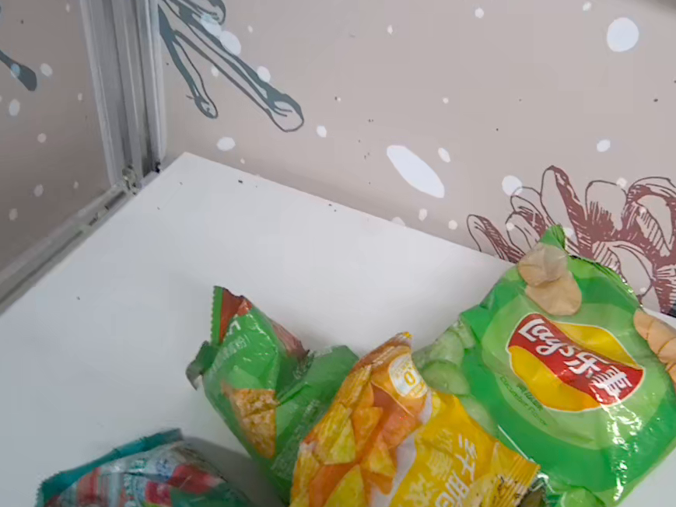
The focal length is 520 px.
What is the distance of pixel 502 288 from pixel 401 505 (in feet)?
0.601

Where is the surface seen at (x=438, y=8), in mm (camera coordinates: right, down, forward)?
(82, -180, 424)

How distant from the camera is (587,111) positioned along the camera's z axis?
1.392 ft

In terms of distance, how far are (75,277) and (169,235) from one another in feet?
0.249

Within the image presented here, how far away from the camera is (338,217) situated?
0.507 meters

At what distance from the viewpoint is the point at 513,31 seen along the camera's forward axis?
16.32 inches

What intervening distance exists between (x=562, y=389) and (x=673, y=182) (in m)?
0.250

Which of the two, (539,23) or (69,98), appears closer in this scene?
(539,23)

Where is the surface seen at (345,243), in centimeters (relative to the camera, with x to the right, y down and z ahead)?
(0.9, -0.8, 48.0)

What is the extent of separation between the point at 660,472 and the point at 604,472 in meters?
0.117

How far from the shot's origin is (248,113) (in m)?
0.524

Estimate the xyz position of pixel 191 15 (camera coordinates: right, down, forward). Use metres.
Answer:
(-0.122, -0.191, 0.492)

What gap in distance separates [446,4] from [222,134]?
24.5 cm

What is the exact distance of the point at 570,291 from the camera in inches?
13.38

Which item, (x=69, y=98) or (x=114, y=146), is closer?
(x=69, y=98)

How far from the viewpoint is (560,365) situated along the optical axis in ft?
0.985

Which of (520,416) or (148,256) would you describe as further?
(148,256)

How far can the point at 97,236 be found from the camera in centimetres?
44.3

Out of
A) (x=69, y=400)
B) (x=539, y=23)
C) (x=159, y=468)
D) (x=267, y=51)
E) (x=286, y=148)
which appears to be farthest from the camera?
(x=286, y=148)

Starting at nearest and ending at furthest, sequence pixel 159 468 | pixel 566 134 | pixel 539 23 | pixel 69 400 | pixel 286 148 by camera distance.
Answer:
pixel 159 468
pixel 69 400
pixel 539 23
pixel 566 134
pixel 286 148

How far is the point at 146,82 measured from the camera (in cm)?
52.4

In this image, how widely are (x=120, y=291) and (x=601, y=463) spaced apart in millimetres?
339

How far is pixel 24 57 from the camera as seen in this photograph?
43.4cm
